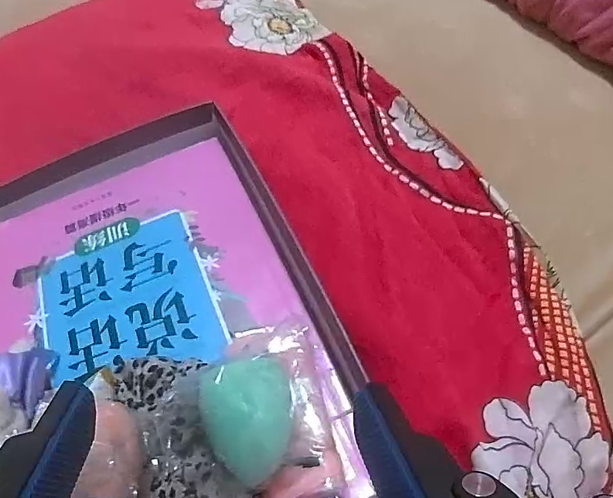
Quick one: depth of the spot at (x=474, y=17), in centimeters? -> 48.5 centimeters
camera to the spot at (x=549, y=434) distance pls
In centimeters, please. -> 21.9 centimeters
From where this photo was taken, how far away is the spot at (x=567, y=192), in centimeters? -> 32.1 centimeters
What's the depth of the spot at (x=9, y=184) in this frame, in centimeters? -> 32.3 centimeters
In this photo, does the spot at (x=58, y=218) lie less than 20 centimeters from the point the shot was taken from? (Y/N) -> N
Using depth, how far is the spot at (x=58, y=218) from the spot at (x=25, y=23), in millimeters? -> 489 millimeters
